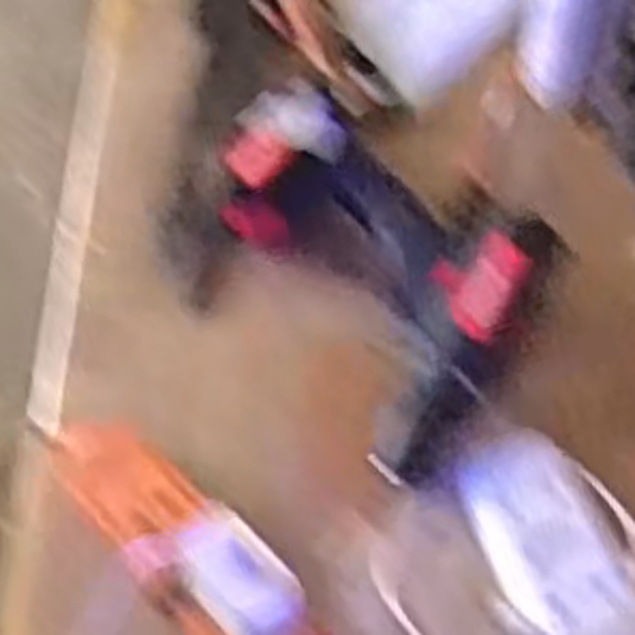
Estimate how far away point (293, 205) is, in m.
0.80
